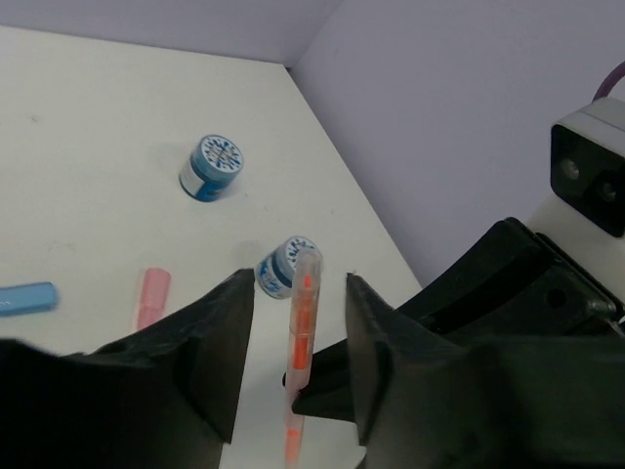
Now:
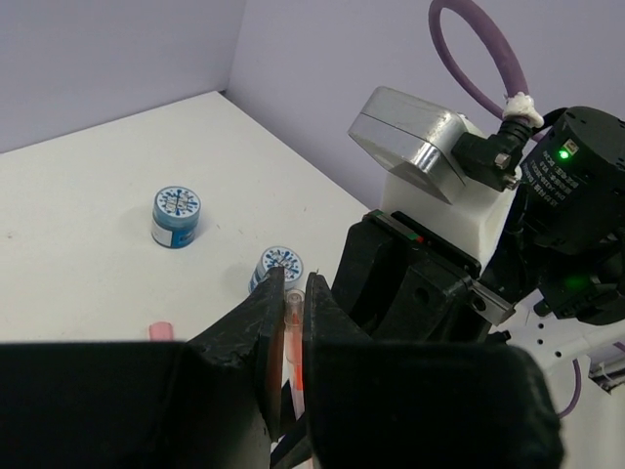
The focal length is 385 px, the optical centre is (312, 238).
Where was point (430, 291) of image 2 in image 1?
moved
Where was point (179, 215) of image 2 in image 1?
[219, 167]
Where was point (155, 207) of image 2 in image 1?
[198, 150]
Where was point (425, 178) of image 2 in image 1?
moved
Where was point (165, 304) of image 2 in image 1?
[170, 253]
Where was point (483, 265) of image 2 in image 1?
moved
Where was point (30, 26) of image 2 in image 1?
out of view
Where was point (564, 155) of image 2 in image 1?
moved
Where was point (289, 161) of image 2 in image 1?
[331, 160]
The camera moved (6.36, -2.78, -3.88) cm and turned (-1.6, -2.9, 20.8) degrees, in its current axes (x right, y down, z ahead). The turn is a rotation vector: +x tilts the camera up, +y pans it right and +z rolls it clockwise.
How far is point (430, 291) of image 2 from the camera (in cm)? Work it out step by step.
In image 1: it moved, so can't triangulate
Depth ≈ 15.1 cm
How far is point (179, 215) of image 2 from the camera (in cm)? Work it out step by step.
In image 1: (219, 167)
Lens distortion: small
Corrected for the turn = (219, 167) rotated by (1.6, 2.9, -20.8) degrees = (218, 191)
Shift in x = 218 - 179 = 39 px
Pixels from centre = 218 - 312 = -94 px
Depth = (focal length × move right - pixels from centre × move ahead) / shift = (385 × 6.36 - (-94) × (-3.88)) / 39 = (2448.6 - 364.72) / 39 = 2083.88 / 39 = 53.4 cm
